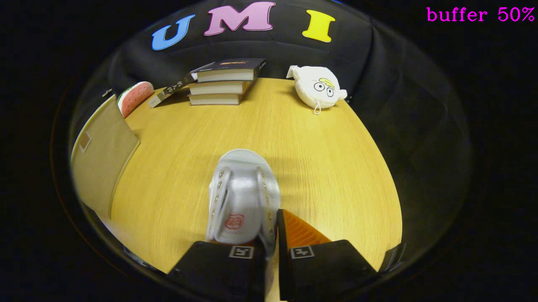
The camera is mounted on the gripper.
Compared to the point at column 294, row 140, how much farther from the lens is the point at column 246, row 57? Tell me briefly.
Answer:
0.227 meters.
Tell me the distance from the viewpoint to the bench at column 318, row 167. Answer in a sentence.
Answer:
It's 0.241 meters away.
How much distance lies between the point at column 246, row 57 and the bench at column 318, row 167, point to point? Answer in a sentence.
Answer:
My estimate is 0.686 meters.
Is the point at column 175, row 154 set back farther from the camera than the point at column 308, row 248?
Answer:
Yep
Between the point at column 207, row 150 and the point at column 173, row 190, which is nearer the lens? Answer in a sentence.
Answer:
The point at column 173, row 190 is the nearer one.
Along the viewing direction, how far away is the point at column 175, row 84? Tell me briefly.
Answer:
0.284 meters.
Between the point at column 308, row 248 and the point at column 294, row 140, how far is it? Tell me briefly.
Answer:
Close to 0.242 meters.
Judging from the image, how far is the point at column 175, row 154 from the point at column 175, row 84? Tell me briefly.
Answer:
Estimated: 0.272 meters.
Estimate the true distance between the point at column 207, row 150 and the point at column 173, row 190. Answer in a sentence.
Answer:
They're about 0.113 meters apart.
